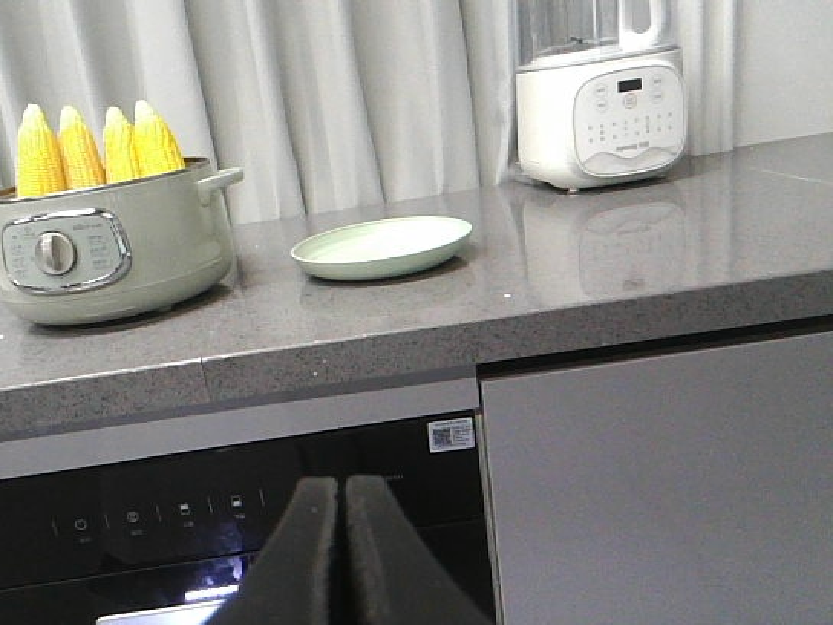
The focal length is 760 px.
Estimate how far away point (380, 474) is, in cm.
68.8
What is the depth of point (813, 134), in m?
1.212
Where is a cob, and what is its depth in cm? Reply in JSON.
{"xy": [39, 152], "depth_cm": 82.9}
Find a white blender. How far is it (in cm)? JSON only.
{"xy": [599, 77], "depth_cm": 97.2}
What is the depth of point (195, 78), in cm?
115.4
